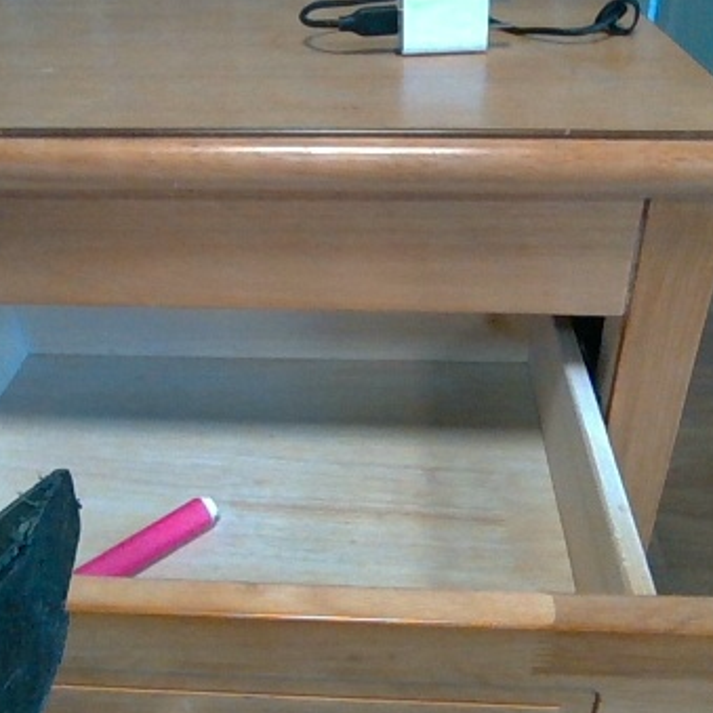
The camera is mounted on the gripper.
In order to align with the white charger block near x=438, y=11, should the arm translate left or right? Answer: I'd say right.
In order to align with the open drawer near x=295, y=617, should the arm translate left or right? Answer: I'd say left.
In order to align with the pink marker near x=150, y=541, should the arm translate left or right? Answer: I'd say left.
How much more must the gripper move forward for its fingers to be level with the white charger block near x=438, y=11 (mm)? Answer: It's 385 mm.
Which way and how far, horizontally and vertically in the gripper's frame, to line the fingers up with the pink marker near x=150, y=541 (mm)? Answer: The in-plane displacement from the gripper axis to the pink marker near x=150, y=541 amounts to 101 mm left and 238 mm down.
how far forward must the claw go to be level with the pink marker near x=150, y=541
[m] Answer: The pink marker near x=150, y=541: 0.22 m.
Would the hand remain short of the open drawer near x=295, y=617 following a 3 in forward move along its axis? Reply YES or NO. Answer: YES.
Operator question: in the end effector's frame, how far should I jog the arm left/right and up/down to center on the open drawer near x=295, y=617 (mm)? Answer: It's 21 mm left and 135 mm down in the gripper's frame.
